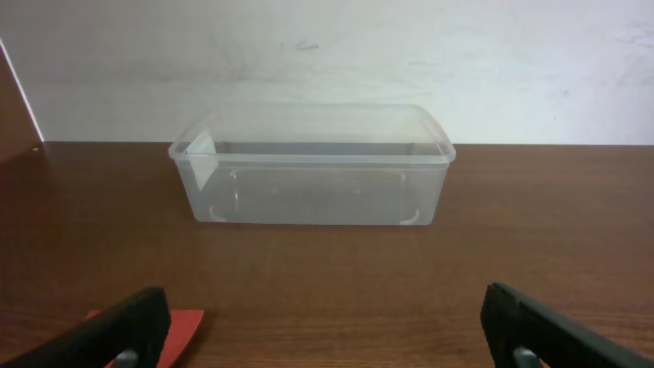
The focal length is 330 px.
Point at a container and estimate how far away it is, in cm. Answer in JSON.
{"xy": [284, 164], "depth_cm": 35.5}
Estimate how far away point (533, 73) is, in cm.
56.4
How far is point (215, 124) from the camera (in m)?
0.618
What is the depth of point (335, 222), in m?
0.411
